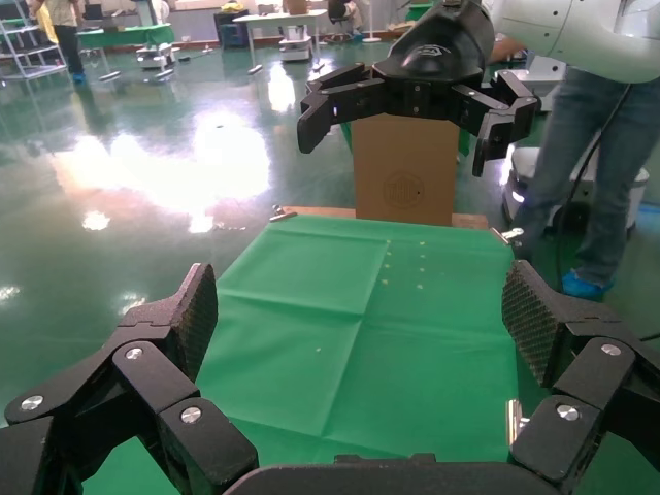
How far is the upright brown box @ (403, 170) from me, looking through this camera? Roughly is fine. Approx. 1.7 m
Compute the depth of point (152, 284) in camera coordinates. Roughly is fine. Approx. 2.1 m
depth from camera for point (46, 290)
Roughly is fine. Approx. 2.1 m
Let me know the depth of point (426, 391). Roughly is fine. Approx. 0.7 m
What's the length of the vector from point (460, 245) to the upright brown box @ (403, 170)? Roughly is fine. Approx. 0.7 m
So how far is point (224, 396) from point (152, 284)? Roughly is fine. Approx. 1.6 m
